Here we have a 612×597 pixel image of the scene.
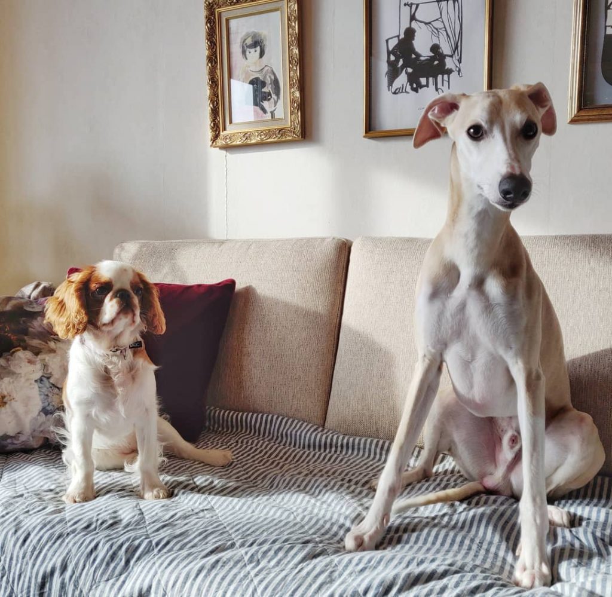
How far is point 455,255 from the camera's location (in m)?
1.24

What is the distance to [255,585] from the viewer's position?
1013 millimetres

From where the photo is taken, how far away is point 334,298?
1871 millimetres

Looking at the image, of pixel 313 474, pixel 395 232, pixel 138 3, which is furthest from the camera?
pixel 138 3

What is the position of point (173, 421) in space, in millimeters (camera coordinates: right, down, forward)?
(-373, 344, 1758)

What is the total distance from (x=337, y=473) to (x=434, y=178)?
1006mm

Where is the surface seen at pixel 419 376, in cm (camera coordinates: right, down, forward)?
(23, 16, 129)

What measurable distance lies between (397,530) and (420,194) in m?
1.17

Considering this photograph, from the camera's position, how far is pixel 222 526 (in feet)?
3.99

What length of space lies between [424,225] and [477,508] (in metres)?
1.02

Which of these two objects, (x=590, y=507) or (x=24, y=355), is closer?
(x=590, y=507)

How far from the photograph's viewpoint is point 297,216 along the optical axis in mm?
2299

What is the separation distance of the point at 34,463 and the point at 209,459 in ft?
1.46

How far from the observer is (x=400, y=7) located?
2008mm

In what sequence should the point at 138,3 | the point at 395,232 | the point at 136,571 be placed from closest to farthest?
1. the point at 136,571
2. the point at 395,232
3. the point at 138,3

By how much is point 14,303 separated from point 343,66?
51.4 inches

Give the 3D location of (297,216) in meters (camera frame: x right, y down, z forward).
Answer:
(-0.03, -0.30, 2.30)

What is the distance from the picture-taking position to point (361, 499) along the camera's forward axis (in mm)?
1384

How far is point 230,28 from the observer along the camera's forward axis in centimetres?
230

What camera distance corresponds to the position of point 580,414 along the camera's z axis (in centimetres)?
133

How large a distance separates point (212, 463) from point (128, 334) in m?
0.43

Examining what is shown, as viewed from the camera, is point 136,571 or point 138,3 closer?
point 136,571

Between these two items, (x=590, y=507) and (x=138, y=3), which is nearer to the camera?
(x=590, y=507)
